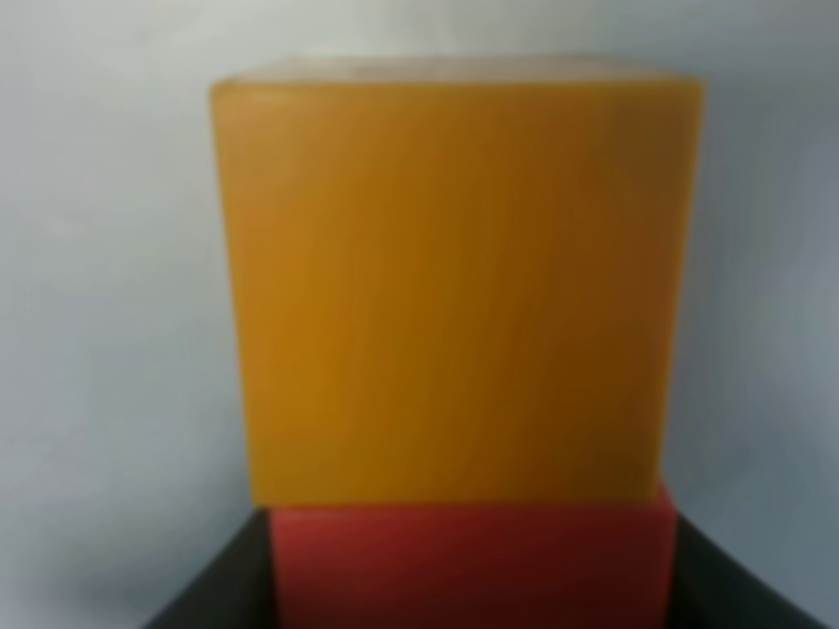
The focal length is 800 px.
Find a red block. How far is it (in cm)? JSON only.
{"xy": [514, 566], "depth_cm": 9.8}
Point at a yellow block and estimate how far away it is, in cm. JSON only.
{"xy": [455, 232], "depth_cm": 8.2}
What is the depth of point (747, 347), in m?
0.133
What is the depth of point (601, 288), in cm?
8.4
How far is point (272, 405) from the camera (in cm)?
8.9
